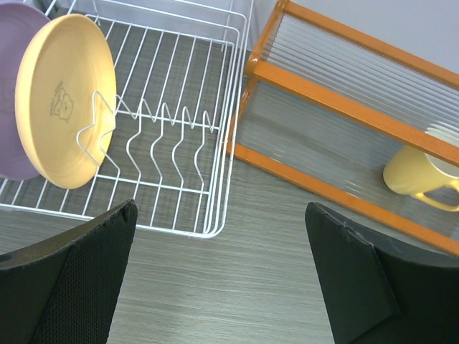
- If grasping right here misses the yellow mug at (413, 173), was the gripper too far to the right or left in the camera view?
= left
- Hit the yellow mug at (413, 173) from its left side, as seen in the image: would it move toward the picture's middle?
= no
